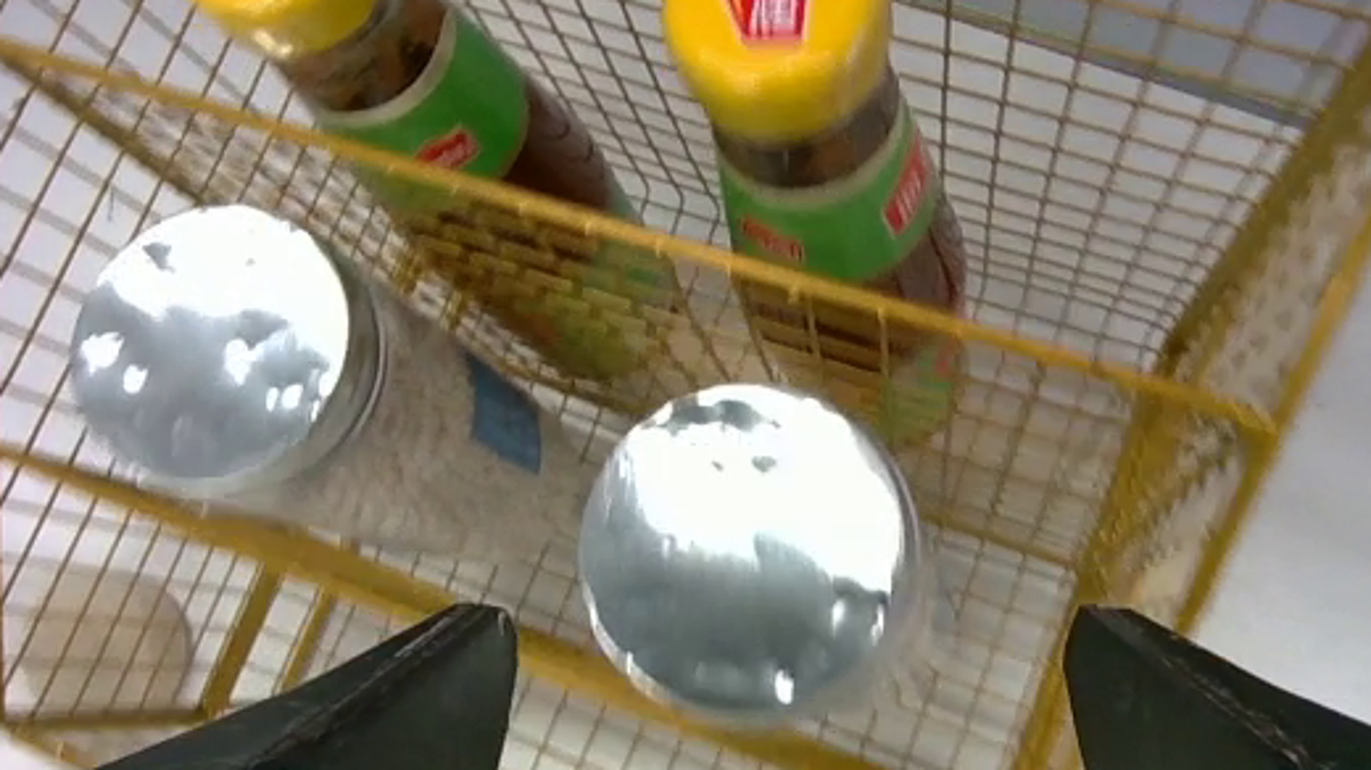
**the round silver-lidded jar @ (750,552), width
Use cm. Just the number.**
5.7

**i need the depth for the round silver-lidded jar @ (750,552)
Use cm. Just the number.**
17.2

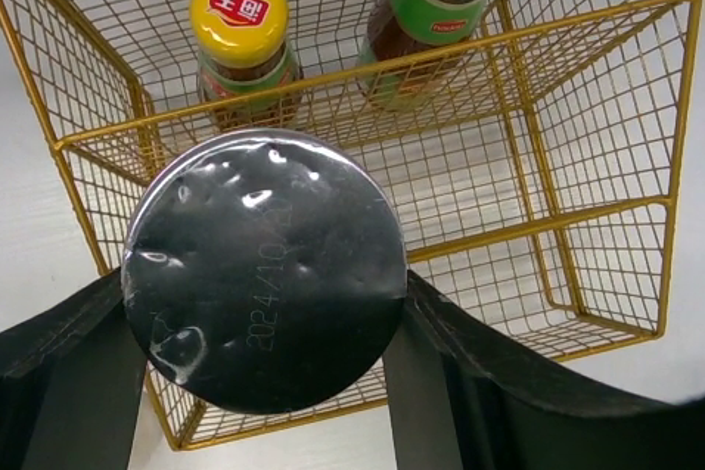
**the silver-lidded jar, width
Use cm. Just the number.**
5.9

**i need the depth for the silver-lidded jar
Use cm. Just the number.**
11.9

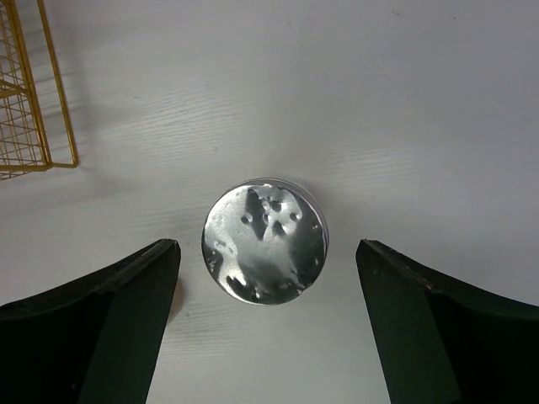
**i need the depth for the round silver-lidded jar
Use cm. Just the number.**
14.6

